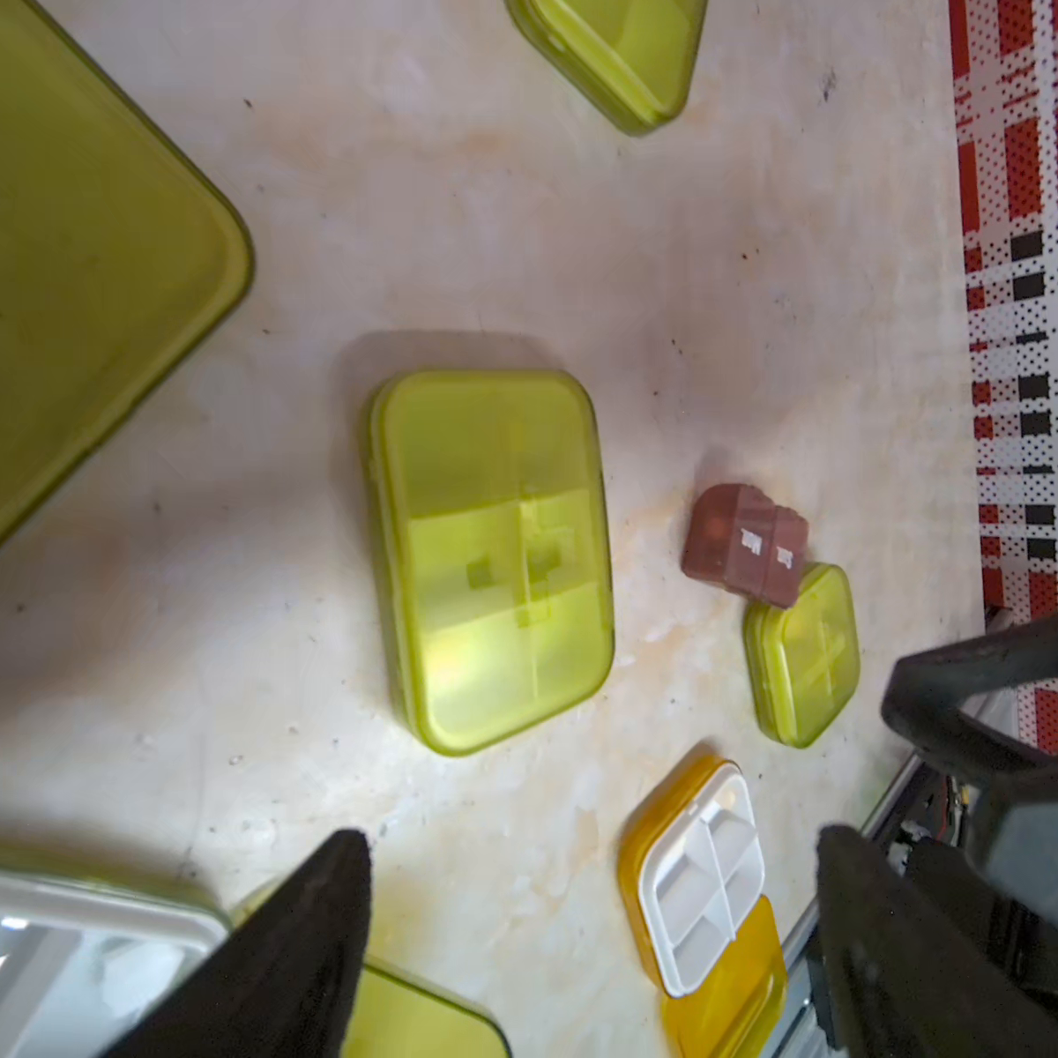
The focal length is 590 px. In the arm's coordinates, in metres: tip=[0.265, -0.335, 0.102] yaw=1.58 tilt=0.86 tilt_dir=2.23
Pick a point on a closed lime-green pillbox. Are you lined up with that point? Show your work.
Closed lime-green pillbox: at (491, 560)
Spot straight below the gripper: (364, 725)
Gap right in the picture ≈ 0.025 m
Gap up in the picture ≈ 0.042 m
Picture right, in the arm's axes = (cos(yaw), sin(yaw)) = (cos(1.58), sin(1.58)) = (-0.009, 1.000)
Picture up, in the arm's axes = (-sin(yaw), cos(yaw)) = (-1.000, -0.009)
Move = gap right · picture right + gap up · picture up = 0.025 · (-0.009, 1.000) + 0.042 · (-1.000, -0.009) = (-0.042, 0.025) m
New position = tip + move = (0.265, -0.335) + (-0.042, 0.025) = (0.223, -0.310) m
Distance to move = √((-0.042)² + 0.025²) = 0.049 m
Lined up (within 0.02 m)? 0.049 ≥ 0.02, so no
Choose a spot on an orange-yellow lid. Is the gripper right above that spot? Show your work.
Orange-yellow lid: at (730, 992)
Spot straight below the gripper: (364, 725)
Gap right in the picture ≈ 0.173 m
Gap up in the picture ≈ -0.154 m
Picture right, in the arm's axes = (cos(yaw), sin(yaw)) = (cos(1.58), sin(1.58)) = (-0.009, 1.000)
Picture up, in the arm's axes = (-sin(yaw), cos(yaw)) = (-1.000, -0.009)
Move = gap right · picture right + gap up · picture up = 0.173 · (-0.009, 1.000) + (-0.154) · (-1.000, -0.009) = (0.152, 0.174) m
New position = tip + move = (0.265, -0.335) + (0.152, 0.174) = (0.417, -0.161) m
Distance to move = √(0.152² + 0.174²) = 0.231 m
Lined up (within 0.02 m)? 0.231 ≥ 0.02, so no
